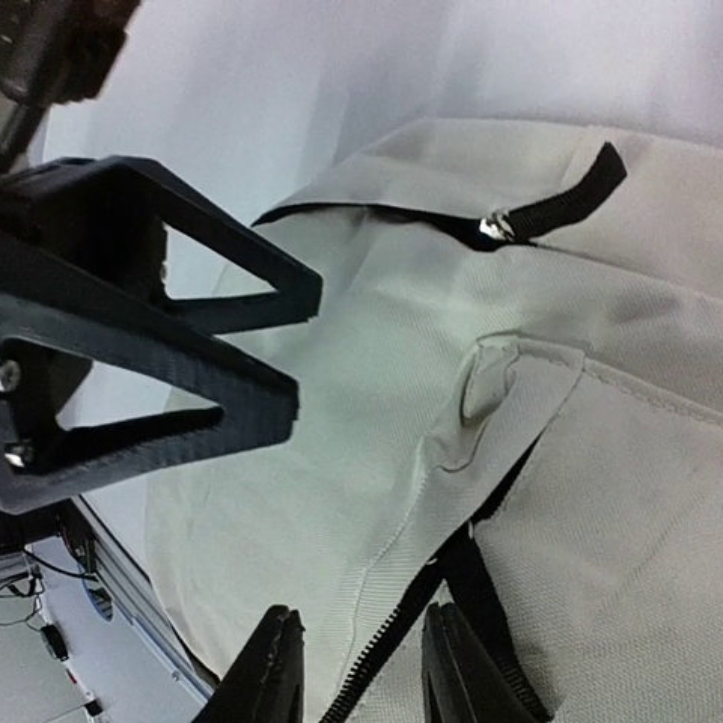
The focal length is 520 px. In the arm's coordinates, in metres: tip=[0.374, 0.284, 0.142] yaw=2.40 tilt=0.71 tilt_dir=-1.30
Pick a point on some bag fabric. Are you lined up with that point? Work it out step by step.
Bag fabric: pixel (671, 546)
Going straight down, the gripper lands at: (467, 549)
Gap right in the picture ≈ 0.051 m
Gap up in the picture ≈ 0.007 m
Picture right, in the arm's axes = (cos(yaw), sin(yaw)) = (cos(2.40), sin(2.40)) = (-0.737, 0.675)
Picture up, in the arm's axes = (-sin(yaw), cos(yaw)) = (-0.675, -0.737)
Move = gap right · picture right + gap up · picture up = 0.051 · (-0.737, 0.675) + 0.007 · (-0.675, -0.737) = (-0.042, 0.029) m
New position = tip + move = (0.374, 0.284) + (-0.042, 0.029) = (0.332, 0.313) m
Length of the move = √((-0.042)² + 0.029²) = 0.051 m
Lined up (within 0.02 m)? 0.051 ≥ 0.02, so no
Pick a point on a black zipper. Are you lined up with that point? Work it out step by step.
Black zipper: pixel (517, 226)
Going straight down, the gripper lands at: (467, 549)
Gap right in the picture ≈ -0.003 m
Gap up in the picture ≈ 0.086 m
Picture right, in the arm's axes = (cos(yaw), sin(yaw)) = (cos(2.40), sin(2.40)) = (-0.737, 0.675)
Picture up, in the arm's axes = (-sin(yaw), cos(yaw)) = (-0.675, -0.737)
Move = gap right · picture right + gap up · picture up = -0.003 · (-0.737, 0.675) + 0.086 · (-0.675, -0.737) = (-0.056, -0.065) m
New position = tip + move = (0.374, 0.284) + (-0.056, -0.065) = (0.318, 0.219) m
Length of the move = √((-0.056)² + (-0.065)²) = 0.086 m
Lined up (within 0.02 m)? 0.086 ≥ 0.02, so no
